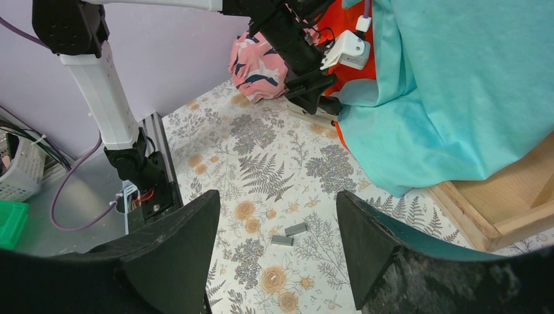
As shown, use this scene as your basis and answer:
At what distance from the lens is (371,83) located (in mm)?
547

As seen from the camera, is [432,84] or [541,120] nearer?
[541,120]

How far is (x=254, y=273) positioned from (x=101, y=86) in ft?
1.273

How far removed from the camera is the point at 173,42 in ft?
2.567

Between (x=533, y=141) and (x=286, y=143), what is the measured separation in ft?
1.327

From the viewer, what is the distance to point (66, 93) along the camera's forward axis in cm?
75.0

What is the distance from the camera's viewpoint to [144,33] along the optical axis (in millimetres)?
740

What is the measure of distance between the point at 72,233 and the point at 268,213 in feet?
1.598

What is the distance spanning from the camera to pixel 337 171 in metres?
0.529

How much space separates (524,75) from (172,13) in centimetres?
75.8

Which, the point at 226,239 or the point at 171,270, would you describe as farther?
the point at 226,239

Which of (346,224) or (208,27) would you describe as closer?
(346,224)

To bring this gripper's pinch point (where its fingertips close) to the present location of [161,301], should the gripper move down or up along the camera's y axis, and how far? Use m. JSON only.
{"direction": "down", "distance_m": 0.020}

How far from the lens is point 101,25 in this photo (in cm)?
42.2

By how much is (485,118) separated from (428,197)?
0.453ft

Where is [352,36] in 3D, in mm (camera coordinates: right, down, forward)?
(110, -187, 427)

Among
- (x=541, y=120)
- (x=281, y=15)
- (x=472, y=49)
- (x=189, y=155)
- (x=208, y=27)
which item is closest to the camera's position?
(x=541, y=120)

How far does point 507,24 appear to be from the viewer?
0.316 meters

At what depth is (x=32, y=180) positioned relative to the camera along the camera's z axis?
78.6cm

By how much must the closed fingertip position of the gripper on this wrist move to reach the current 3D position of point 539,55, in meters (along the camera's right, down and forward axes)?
(0.283, -0.131, 0.155)

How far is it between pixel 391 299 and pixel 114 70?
0.524m

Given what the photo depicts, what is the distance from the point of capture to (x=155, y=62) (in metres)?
0.797

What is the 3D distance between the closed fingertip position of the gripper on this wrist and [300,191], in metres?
0.382

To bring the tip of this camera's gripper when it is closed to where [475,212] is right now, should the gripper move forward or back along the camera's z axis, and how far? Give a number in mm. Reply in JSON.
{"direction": "forward", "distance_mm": 207}

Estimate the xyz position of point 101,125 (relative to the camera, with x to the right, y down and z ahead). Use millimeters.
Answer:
(-318, -61, 500)

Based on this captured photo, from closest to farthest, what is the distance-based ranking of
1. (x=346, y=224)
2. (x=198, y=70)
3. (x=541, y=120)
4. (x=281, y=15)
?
(x=346, y=224), (x=541, y=120), (x=281, y=15), (x=198, y=70)

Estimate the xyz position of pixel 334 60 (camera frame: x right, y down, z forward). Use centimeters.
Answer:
(8.8, -15.9, 45.0)
